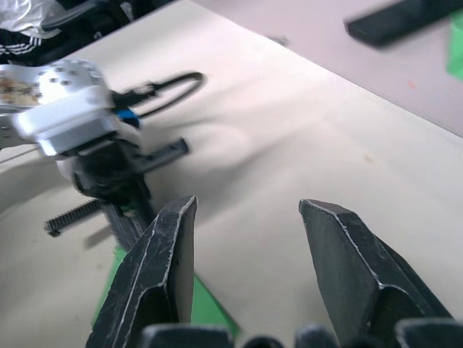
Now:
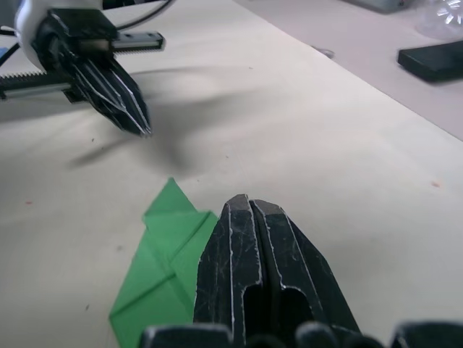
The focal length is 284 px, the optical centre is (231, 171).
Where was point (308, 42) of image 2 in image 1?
[263, 31]
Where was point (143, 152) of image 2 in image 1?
hidden
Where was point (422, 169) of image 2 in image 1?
[358, 144]
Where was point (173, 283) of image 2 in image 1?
hidden
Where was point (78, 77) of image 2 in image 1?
moved
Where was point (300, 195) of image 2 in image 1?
[242, 193]
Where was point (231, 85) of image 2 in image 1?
[189, 97]
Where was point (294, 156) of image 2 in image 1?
[240, 156]
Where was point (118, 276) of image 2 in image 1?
[97, 288]
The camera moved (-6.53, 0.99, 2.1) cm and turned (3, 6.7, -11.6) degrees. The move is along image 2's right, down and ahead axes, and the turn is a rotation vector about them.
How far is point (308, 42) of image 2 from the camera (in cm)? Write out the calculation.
In image 1: (263, 31)
Lens distortion: small
With the camera's turn undone = (263, 31) rotated by (-3, -6.7, 11.6) degrees = (255, 56)
Disparity in x = 255 - 308 = -53 px
Pixels from centre = 255 - 231 = 24 px
Depth = (focal length × move right - pixels from centre × move ahead) / disparity = (284 × (-6.53) - 24 × 2.1) / (-53) = (-1854.52 - 50.4) / (-53) = -1904.92 / (-53) = 35.9 cm
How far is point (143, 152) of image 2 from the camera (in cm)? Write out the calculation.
In image 1: hidden, so can't triangulate
Depth by eye ≈ 21.9 cm
